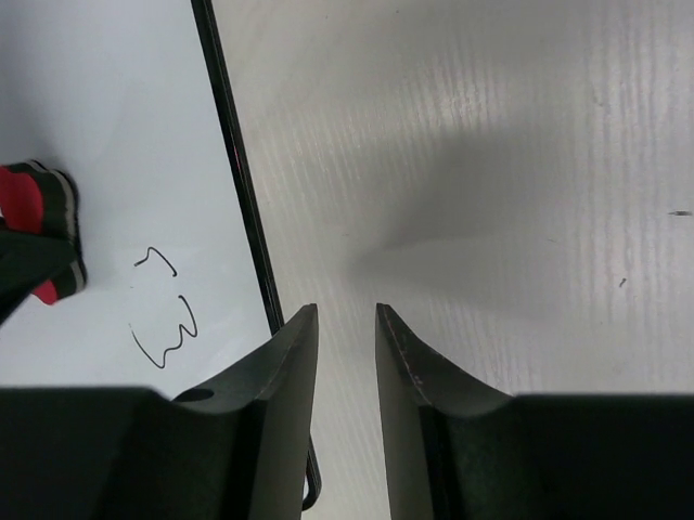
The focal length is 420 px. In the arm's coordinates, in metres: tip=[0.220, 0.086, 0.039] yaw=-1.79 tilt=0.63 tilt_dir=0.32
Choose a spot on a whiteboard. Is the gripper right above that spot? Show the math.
Whiteboard: at (106, 102)
Where the gripper would land: (367, 288)
Offset right in the image ≈ -0.122 m
Offset up in the image ≈ 0.073 m
Image right, in the arm's axes = (cos(yaw), sin(yaw)) = (cos(-1.79), sin(-1.79)) = (-0.217, -0.976)
Image up, in the arm's axes = (-sin(yaw), cos(yaw)) = (0.976, -0.217)
Move = offset right × image right + offset up × image up = -0.122 × (-0.217, -0.976) + 0.073 × (0.976, -0.217) = (0.098, 0.103) m
Goal = tip + move = (0.220, 0.086) + (0.098, 0.103) = (0.318, 0.189) m
Distance to move = √(0.098² + 0.103²) = 0.142 m
Lined up (within 0.02 m)? 0.142 ≥ 0.02, so no
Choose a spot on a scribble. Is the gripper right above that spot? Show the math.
Scribble: at (150, 248)
Where the gripper would land: (367, 288)
Offset right in the image ≈ -0.111 m
Offset up in the image ≈ 0.006 m
Image right, in the arm's axes = (cos(yaw), sin(yaw)) = (cos(-1.79), sin(-1.79)) = (-0.217, -0.976)
Image up, in the arm's axes = (-sin(yaw), cos(yaw)) = (0.976, -0.217)
Move = offset right × image right + offset up × image up = -0.111 × (-0.217, -0.976) + 0.006 × (0.976, -0.217) = (0.030, 0.107) m
Goal = tip + move = (0.220, 0.086) + (0.030, 0.107) = (0.250, 0.193) m
Distance to move = √(0.030² + 0.107²) = 0.111 m
Lined up (within 0.02 m)? 0.111 ≥ 0.02, so no
